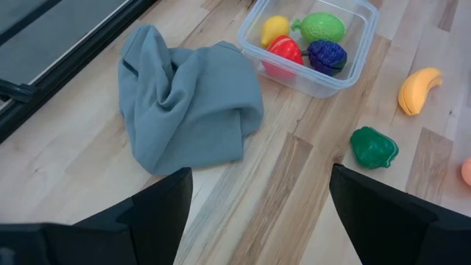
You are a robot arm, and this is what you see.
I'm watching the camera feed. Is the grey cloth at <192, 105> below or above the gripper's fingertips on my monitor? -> above
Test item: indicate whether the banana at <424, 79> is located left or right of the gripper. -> right
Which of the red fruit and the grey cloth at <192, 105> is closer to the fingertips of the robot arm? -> the grey cloth
